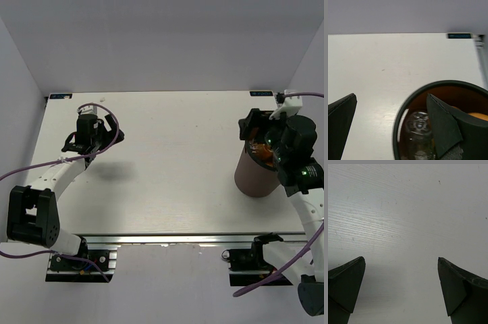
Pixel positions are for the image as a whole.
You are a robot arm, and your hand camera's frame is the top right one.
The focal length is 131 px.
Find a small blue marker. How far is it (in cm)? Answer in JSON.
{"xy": [459, 35], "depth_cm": 59.6}
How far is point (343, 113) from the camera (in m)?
0.114
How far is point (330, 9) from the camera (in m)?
0.572
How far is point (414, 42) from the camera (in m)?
0.609
